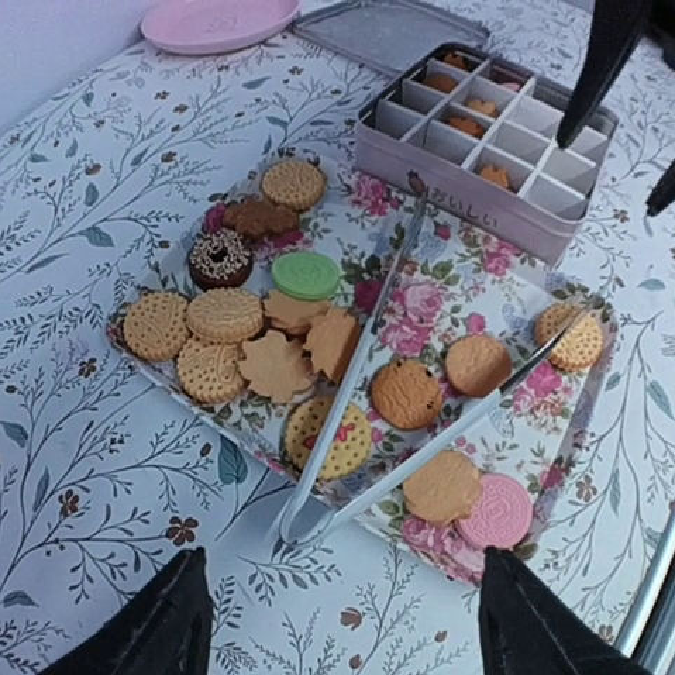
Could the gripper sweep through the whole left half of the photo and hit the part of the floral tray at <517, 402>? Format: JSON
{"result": "no"}
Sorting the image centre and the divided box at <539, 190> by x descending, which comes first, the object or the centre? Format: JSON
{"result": "the object"}
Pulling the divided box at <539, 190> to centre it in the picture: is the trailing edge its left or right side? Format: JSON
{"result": "right"}
